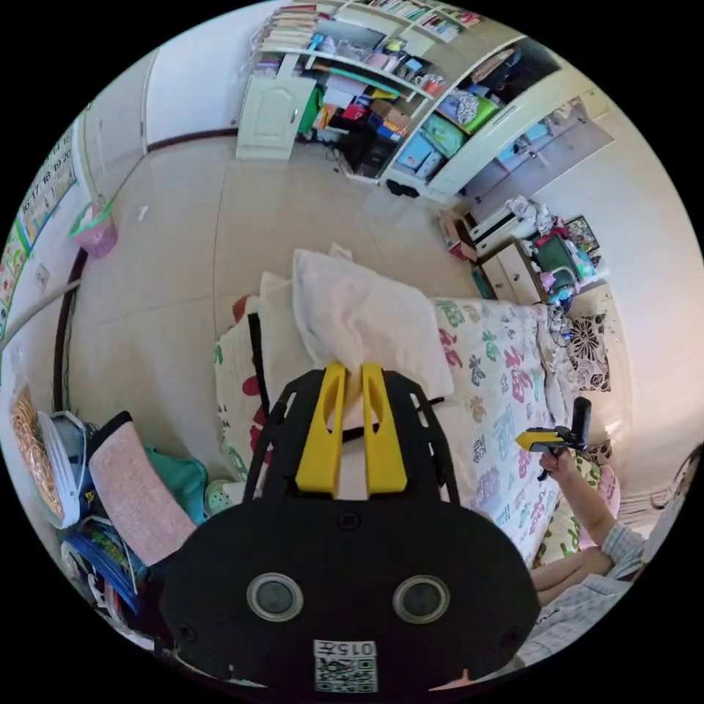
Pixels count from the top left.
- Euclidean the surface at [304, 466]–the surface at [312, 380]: 0.046 m
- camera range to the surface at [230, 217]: 0.713 m
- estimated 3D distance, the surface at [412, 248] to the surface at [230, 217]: 1.054 m
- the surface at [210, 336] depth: 0.591 m
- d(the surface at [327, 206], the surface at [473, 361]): 1.098 m
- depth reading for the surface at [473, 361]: 0.471 m
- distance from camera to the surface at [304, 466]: 0.065 m
